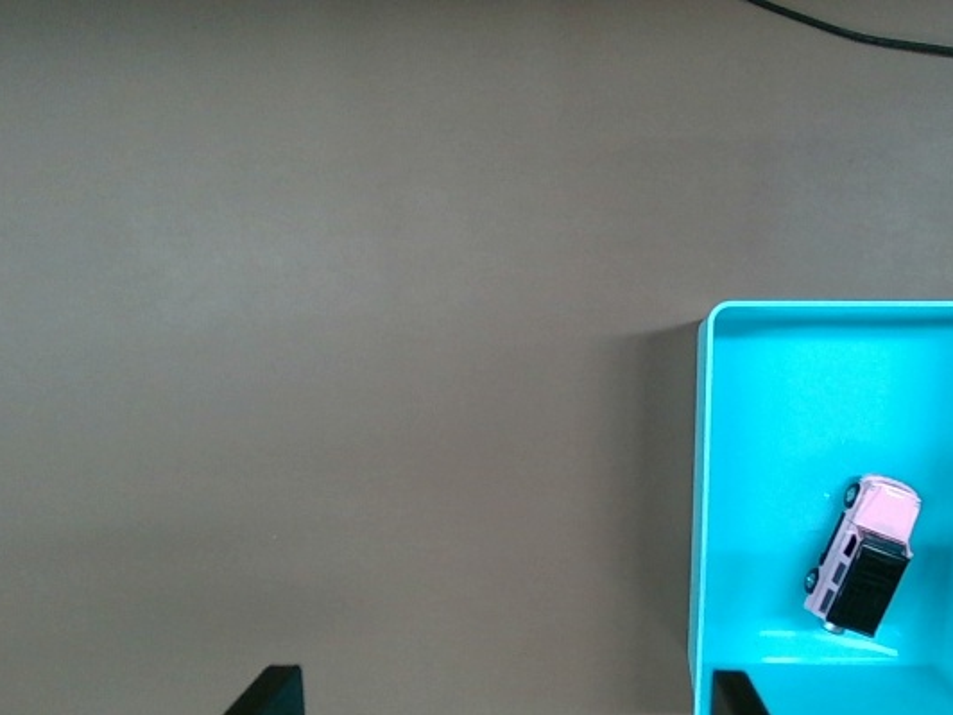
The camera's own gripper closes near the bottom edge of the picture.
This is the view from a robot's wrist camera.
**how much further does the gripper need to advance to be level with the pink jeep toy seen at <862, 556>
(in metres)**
0.356 m

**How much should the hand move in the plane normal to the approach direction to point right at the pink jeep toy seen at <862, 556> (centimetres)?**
right 24.6 cm, then down 7.7 cm

